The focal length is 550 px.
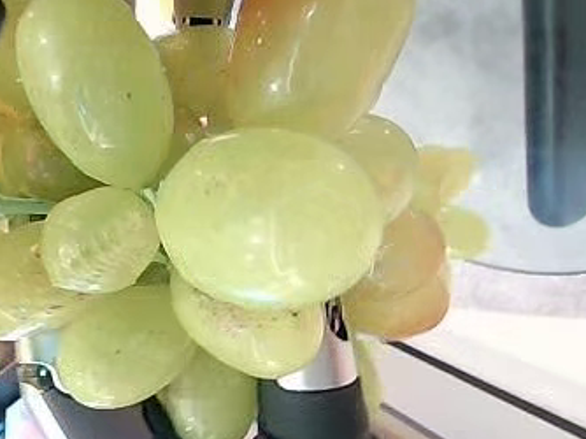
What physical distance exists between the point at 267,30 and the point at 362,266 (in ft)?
0.12

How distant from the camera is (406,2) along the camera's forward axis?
0.280ft

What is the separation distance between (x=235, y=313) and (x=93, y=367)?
0.105 ft

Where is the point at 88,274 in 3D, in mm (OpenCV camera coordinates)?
(-33, 9, 87)

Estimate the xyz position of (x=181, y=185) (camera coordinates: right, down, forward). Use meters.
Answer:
(-0.016, -0.005, 0.080)

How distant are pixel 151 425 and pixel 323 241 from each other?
55 mm

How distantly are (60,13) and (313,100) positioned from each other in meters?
0.04

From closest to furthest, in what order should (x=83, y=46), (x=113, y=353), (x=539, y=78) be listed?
1. (x=83, y=46)
2. (x=113, y=353)
3. (x=539, y=78)

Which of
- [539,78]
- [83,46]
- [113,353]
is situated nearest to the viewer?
[83,46]

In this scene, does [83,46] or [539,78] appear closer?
[83,46]

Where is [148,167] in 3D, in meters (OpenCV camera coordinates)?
(-0.022, -0.008, 0.085)

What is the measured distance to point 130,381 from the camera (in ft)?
0.32

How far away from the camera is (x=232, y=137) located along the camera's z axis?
82 millimetres

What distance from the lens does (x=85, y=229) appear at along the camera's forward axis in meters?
0.08

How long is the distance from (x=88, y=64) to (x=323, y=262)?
43 millimetres

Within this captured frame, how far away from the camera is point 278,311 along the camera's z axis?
0.09m

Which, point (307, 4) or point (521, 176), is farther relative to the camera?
point (521, 176)

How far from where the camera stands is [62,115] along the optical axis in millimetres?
76

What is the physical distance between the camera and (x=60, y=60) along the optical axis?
0.238 ft

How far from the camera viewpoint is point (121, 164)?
0.271 feet

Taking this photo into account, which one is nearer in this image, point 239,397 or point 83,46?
point 83,46

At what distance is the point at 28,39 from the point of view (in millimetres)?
72
